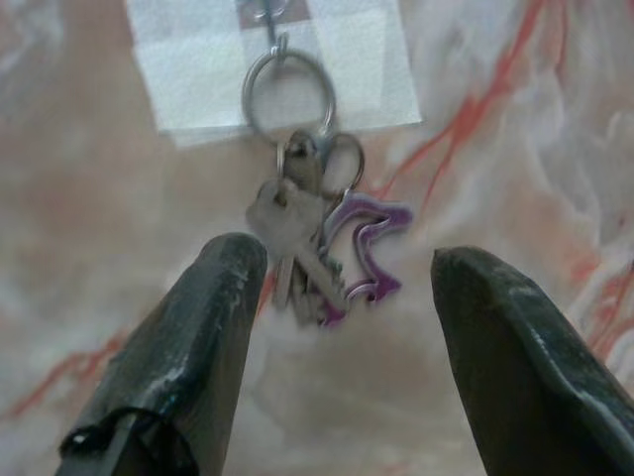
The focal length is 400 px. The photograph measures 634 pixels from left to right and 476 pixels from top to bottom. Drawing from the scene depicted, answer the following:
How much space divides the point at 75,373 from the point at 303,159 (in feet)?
0.38

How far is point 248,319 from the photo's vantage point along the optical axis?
0.265 feet

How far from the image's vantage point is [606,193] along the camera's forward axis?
196mm

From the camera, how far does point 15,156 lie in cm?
12.2

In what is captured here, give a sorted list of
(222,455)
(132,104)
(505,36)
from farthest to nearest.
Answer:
(505,36), (132,104), (222,455)

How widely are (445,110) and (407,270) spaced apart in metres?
0.07

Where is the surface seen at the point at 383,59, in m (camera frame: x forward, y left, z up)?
(0.145, -0.024, 0.063)

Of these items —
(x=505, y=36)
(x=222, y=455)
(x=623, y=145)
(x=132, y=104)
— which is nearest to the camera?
(x=222, y=455)

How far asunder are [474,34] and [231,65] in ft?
0.31

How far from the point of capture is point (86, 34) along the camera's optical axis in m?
0.12

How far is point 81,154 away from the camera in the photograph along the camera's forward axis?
0.415 ft

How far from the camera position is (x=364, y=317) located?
0.17m

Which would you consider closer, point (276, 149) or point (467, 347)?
point (467, 347)

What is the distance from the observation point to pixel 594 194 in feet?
0.64

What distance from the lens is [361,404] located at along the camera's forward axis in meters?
0.19

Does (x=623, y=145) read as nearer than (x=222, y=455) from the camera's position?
No

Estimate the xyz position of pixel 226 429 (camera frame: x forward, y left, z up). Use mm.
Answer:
(71, 17, -36)

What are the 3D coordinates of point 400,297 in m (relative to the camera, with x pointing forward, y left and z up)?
(0.176, -0.037, -0.030)

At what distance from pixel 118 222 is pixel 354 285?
9.4 centimetres

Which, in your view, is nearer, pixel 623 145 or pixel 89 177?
pixel 89 177

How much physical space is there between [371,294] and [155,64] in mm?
119

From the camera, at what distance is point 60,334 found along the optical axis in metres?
0.14

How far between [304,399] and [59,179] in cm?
13.1
